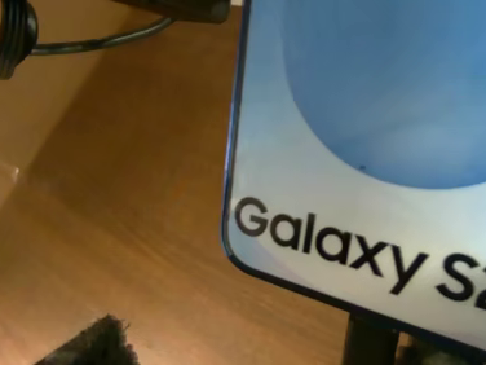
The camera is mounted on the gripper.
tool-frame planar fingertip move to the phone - right by 3.1 centimeters, up by 4.7 centimeters
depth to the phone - 7.0 centimeters
